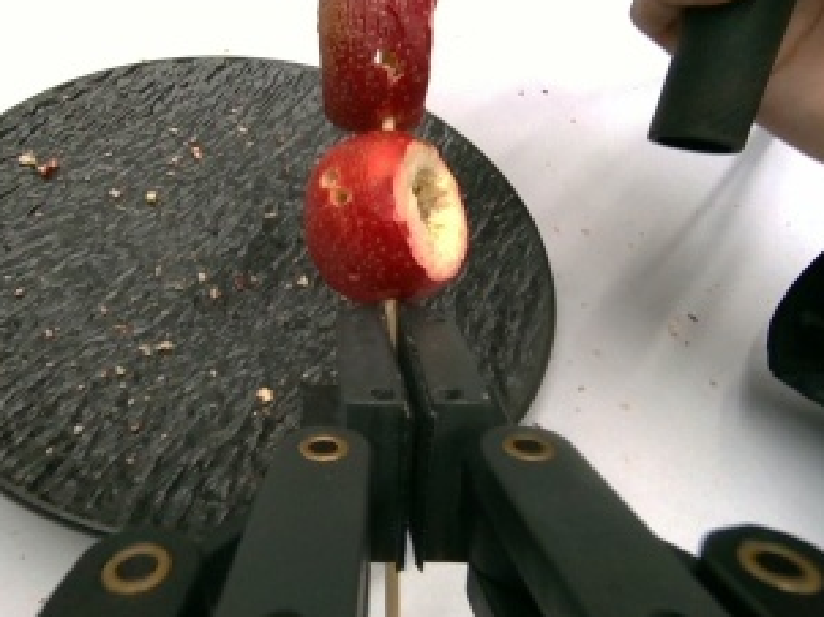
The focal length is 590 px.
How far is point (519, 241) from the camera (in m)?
0.213
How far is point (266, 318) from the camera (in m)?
0.194
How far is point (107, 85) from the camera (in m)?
0.237
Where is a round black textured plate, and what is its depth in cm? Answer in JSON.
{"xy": [110, 298], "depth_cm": 18.8}
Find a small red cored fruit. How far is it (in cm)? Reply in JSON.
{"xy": [383, 222], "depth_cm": 8.2}
